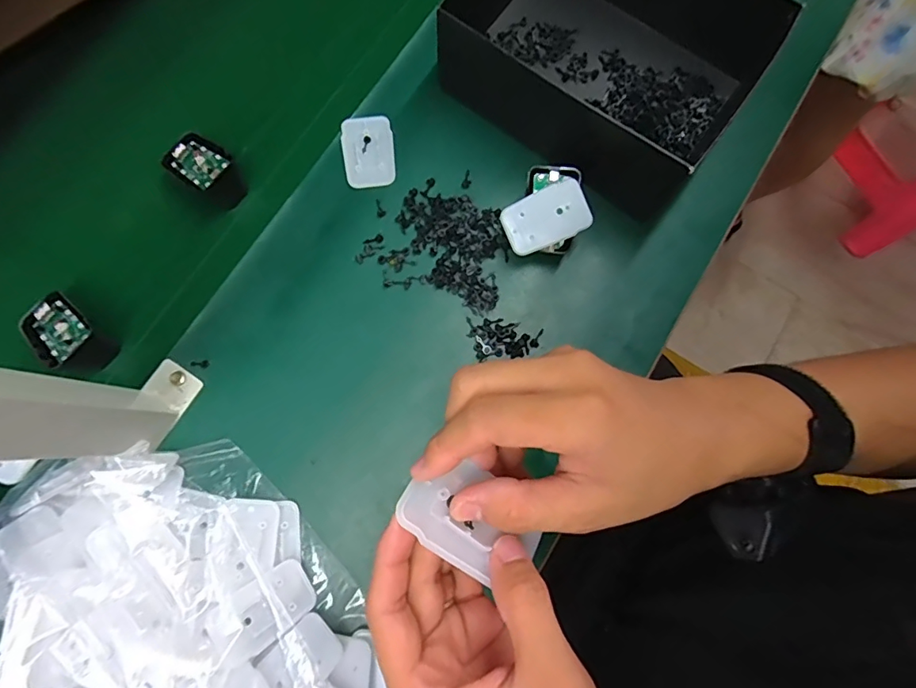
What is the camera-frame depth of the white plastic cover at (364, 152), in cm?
43.4
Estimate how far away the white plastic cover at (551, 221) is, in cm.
40.0
